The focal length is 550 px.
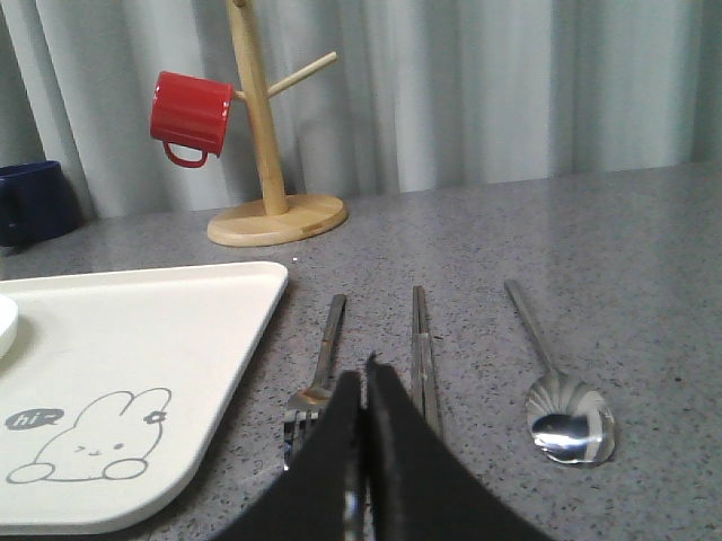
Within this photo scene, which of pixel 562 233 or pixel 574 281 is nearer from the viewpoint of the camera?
pixel 574 281

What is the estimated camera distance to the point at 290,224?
55.0 cm

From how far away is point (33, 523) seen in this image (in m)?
0.214

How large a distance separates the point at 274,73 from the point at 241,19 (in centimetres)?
11.7

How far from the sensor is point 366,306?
1.279 feet

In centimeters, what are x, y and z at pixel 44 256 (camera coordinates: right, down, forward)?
(-31.9, -0.1, 57.2)

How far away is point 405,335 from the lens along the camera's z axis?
345 millimetres

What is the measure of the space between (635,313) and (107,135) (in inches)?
23.91

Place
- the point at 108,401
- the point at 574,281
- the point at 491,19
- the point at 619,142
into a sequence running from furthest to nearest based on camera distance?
the point at 619,142 → the point at 491,19 → the point at 574,281 → the point at 108,401

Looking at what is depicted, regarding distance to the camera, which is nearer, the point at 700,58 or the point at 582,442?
the point at 582,442

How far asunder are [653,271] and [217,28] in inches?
19.65

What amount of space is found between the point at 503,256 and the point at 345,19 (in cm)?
32.7

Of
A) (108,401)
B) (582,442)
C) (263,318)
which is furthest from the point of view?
(263,318)

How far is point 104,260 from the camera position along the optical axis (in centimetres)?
54.2

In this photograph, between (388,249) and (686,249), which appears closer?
(686,249)

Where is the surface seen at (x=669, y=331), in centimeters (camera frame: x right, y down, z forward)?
(17.6, 4.2, 31.6)

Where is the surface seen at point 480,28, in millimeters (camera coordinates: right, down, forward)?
(131, -245, 598)

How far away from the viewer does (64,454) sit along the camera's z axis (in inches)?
10.68

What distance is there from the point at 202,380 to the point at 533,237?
300 mm

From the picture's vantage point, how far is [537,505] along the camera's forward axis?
8.43 inches

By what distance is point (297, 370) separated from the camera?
0.321 metres

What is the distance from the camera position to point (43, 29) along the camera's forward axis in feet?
2.085

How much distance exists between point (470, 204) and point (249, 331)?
1.012ft
